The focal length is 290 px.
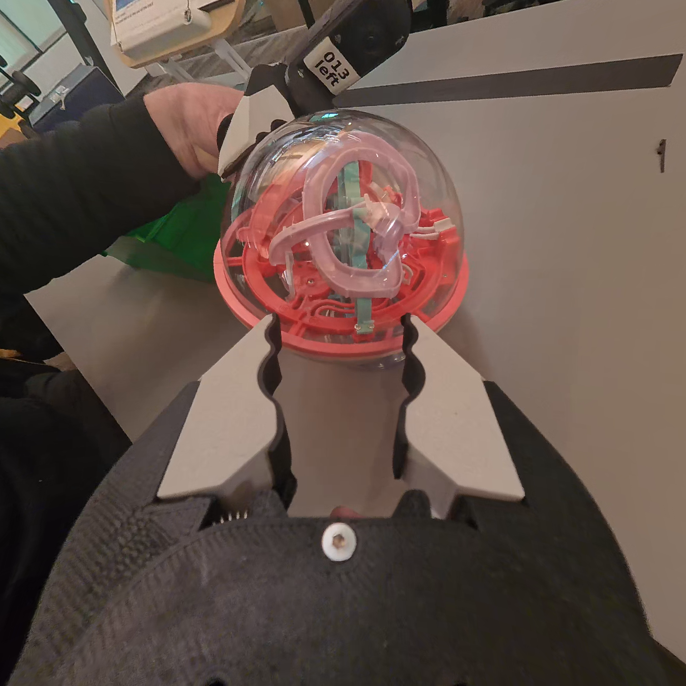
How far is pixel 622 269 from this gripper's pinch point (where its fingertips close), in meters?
0.224

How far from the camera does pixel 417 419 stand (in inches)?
3.06

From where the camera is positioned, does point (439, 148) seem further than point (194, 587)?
Yes

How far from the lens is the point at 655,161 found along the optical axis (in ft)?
0.798

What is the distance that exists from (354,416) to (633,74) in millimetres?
437

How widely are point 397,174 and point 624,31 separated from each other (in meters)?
0.429

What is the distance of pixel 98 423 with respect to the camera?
1.217 ft

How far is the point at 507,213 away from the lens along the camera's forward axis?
27.5 centimetres

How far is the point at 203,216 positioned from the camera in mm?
343

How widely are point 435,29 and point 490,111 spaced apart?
10.65 inches

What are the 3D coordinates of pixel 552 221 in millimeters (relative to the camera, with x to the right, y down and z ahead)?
(186, -107, 255)

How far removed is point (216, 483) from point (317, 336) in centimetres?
9.2

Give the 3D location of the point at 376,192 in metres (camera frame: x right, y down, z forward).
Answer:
(0.015, -0.069, 0.133)

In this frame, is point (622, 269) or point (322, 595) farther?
point (622, 269)

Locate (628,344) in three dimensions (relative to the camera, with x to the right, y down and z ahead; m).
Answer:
(0.194, 0.001, 0.196)

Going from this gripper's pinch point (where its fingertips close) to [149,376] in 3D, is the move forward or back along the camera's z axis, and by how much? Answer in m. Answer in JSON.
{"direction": "forward", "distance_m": 0.215}

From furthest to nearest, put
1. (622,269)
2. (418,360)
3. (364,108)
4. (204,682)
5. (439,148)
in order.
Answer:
1. (364,108)
2. (439,148)
3. (622,269)
4. (418,360)
5. (204,682)

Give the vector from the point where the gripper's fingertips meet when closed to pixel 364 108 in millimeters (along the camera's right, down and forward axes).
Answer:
(34, -352, 298)

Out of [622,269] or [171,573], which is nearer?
[171,573]

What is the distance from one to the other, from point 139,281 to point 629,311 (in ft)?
2.014

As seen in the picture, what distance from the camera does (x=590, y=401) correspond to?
0.626 ft

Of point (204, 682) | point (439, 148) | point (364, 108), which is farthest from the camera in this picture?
point (364, 108)

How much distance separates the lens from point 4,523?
0.251 m

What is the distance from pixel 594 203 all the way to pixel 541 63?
9.38 inches

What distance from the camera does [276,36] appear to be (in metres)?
2.948

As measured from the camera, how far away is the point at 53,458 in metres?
0.316

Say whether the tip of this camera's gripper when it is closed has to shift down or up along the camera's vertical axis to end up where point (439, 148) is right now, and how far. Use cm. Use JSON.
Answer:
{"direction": "up", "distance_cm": 22.2}
